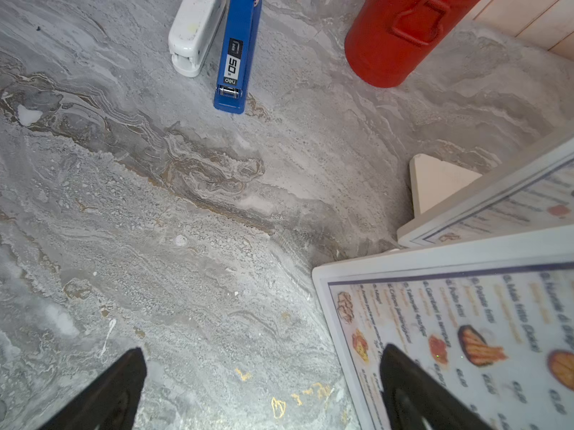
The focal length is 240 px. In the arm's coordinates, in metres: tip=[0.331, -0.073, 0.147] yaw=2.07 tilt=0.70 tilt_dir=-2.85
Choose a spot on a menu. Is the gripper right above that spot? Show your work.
Menu: at (507, 332)
Going straight down, the gripper lands at: (236, 309)
Gap right in the image ~ 0.114 m
Gap up in the image ~ 0.005 m (measured parallel to the ground, though from here the point appears below the landing spot)
Image right, in the arm's axes = (cos(yaw), sin(yaw)) = (cos(2.07), sin(2.07)) = (-0.479, 0.878)
Image up, in the arm's axes = (-sin(yaw), cos(yaw)) = (-0.878, -0.479)
Move = gap right * image right + gap up * image up = 0.114 * (-0.479, 0.878) + 0.005 * (-0.878, -0.479) = (-0.059, 0.098) m
Goal = tip + move = (0.331, -0.073) + (-0.059, 0.098) = (0.272, 0.025) m
Length of the move = sqrt((-0.059)**2 + 0.098**2) = 0.114 m
Lined up (within 0.02 m)? 0.114 >= 0.02, so no
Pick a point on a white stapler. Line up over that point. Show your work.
White stapler: at (199, 15)
Going straight down, the gripper lands at: (236, 309)
Gap right in the image ~ -0.042 m
Gap up in the image ~ 0.252 m
Image right, in the arm's axes = (cos(yaw), sin(yaw)) = (cos(2.07), sin(2.07)) = (-0.479, 0.878)
Image up, in the arm's axes = (-sin(yaw), cos(yaw)) = (-0.878, -0.479)
Move = gap right * image right + gap up * image up = -0.042 * (-0.479, 0.878) + 0.252 * (-0.878, -0.479) = (-0.201, -0.158) m
Goal = tip + move = (0.331, -0.073) + (-0.201, -0.158) = (0.130, -0.231) m
Length of the move = sqrt((-0.201)**2 + (-0.158)**2) = 0.256 m
Lined up before the move (within 0.02 m)? 0.256 >= 0.02, so no
